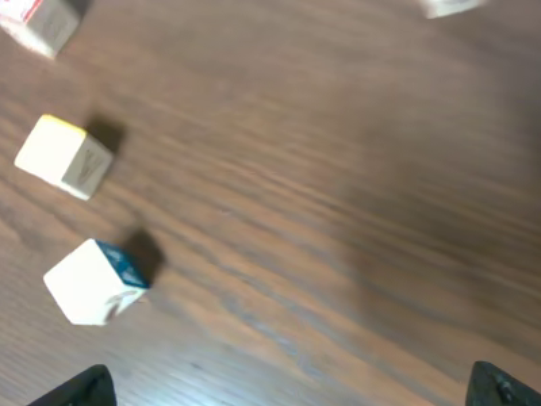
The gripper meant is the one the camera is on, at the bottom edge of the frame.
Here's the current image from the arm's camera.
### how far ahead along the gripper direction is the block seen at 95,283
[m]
Roughly 0.108 meters.

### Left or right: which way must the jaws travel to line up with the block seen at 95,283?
Left.

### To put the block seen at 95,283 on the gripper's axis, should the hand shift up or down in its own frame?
Down.

